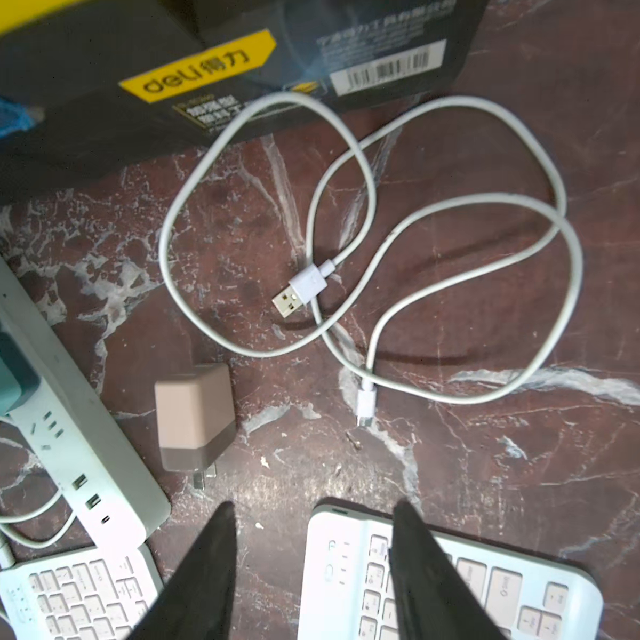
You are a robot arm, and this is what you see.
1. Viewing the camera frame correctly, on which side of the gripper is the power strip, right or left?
Left
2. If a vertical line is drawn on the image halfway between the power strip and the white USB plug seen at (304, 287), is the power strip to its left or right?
Left
